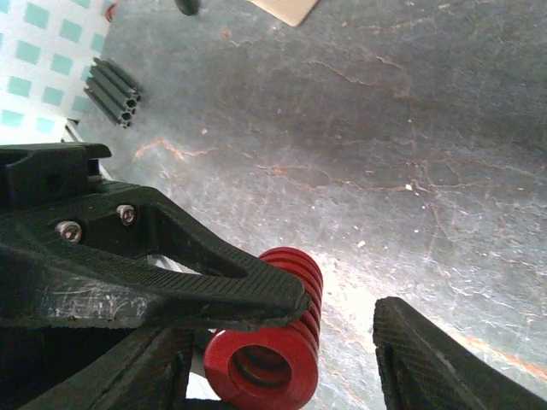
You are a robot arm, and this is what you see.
[request] From point 484,90, how far is point 19,370?
A. 0.572 m B. 0.262 m C. 1.248 m
[reply] B
[request] Tell me the distance from the camera to point 484,90.
A. 0.109 m B. 0.209 m C. 0.403 m
[reply] B
[request] Work out how far point 492,82 is from the camera's viewpoint.
A. 0.206 m B. 0.099 m
[reply] A
[request] Calculate the distance from point 277,143 to point 134,268.
A. 0.415 m B. 0.242 m C. 0.710 m
[reply] B
[request] What is the distance between the camera and point 277,143?
A. 0.310 m B. 0.195 m C. 0.494 m D. 0.123 m
[reply] A
[request] What distance separates point 173,79 from the camera?
A. 0.760 m B. 0.423 m
[reply] B
[request] How much is the distance from point 79,227 to point 492,82?
A. 0.239 m B. 1.100 m C. 0.513 m
[reply] A
